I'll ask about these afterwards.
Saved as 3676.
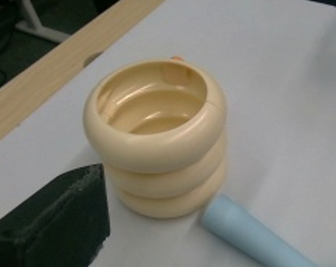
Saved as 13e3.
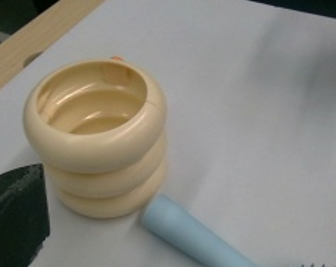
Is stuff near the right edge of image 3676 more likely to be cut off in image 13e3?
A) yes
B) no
B
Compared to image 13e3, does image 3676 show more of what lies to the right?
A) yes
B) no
B
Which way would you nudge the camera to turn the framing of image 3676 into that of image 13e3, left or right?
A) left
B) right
B
